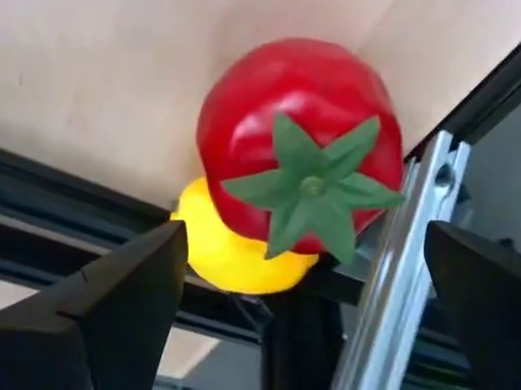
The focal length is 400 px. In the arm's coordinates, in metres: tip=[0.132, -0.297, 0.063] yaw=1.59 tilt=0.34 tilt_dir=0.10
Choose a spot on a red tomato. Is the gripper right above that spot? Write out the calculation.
Red tomato: pixel (297, 149)
Where the gripper would land: (309, 221)
Offset right in the picture ≈ -0.004 m
Offset up in the picture ≈ 0.019 m
Picture right, in the arm's axes = (cos(yaw), sin(yaw)) = (cos(1.59), sin(1.59)) = (-0.019, 1.000)
Picture up, in the arm's axes = (-sin(yaw), cos(yaw)) = (-1.000, -0.019)
Move = offset right × picture right + offset up × picture up = -0.004 × (-0.019, 1.000) + 0.019 × (-1.000, -0.019) = (-0.019, -0.004) m
Goal = tip + move = (0.132, -0.297) + (-0.019, -0.004) = (0.113, -0.301) m
Distance to move = √((-0.019)² + (-0.004)²) = 0.019 m
Lined up (within 0.02 m)? 0.019 < 0.02, so yes
